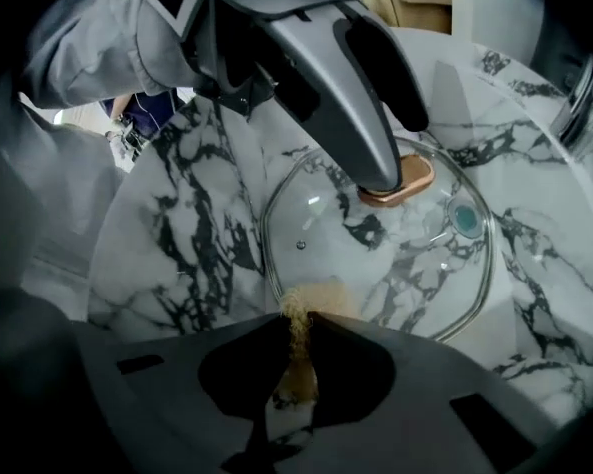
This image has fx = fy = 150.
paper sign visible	Nope
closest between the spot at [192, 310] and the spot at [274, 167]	The spot at [192, 310]
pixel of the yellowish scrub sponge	[300, 315]
